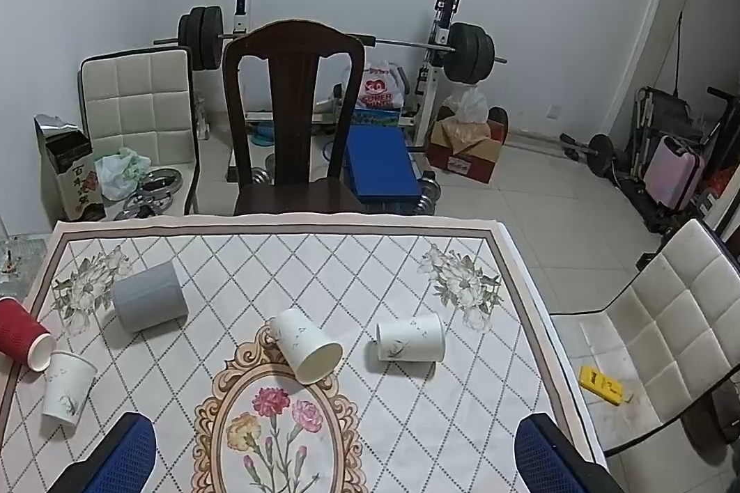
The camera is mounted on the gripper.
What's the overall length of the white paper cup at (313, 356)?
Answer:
106 millimeters.
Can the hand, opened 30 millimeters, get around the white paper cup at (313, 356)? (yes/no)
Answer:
No.
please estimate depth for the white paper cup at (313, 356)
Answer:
546 millimeters.
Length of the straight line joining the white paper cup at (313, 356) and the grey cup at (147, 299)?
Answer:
248 millimeters.
